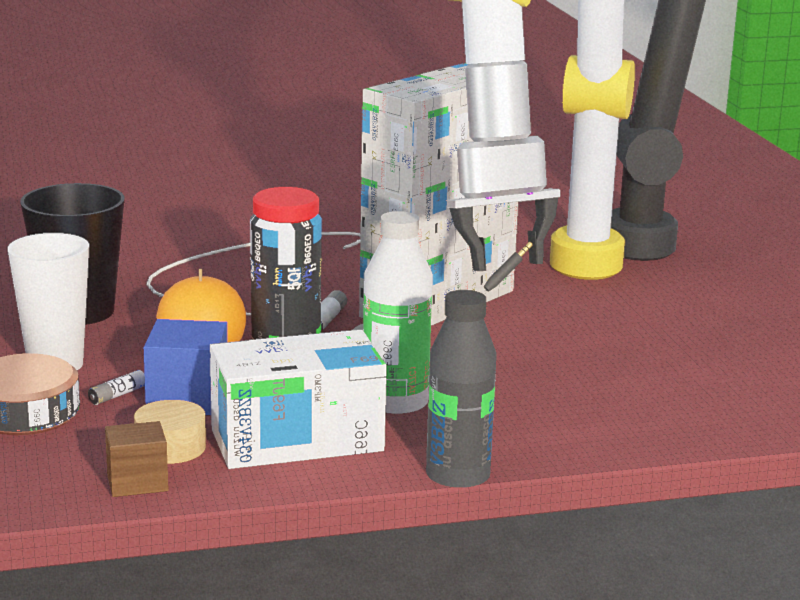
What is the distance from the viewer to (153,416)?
1239 millimetres

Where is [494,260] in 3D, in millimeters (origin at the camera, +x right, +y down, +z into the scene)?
(89, -37, 1532)

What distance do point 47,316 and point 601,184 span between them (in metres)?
0.554

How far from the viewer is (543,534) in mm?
2632

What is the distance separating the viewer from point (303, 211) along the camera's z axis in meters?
1.358

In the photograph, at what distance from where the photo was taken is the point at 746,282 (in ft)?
5.272

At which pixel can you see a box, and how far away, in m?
[297, 398], 1.217 m

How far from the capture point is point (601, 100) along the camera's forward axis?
1.540 metres

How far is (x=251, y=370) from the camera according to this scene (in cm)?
121.0

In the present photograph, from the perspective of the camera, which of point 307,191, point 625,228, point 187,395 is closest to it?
point 187,395

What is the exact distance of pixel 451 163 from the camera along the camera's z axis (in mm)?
1443

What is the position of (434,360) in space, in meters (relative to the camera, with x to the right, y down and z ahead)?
(0.025, 0.044, 1.180)

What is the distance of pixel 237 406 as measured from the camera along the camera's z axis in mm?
1205

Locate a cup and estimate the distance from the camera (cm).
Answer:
(51, 293), 133.2 cm

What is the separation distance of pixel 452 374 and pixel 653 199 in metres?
0.543

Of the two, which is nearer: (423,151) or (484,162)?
(484,162)

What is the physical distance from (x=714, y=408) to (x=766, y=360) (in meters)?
0.118

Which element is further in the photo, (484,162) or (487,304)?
(487,304)

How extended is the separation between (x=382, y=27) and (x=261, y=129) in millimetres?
610
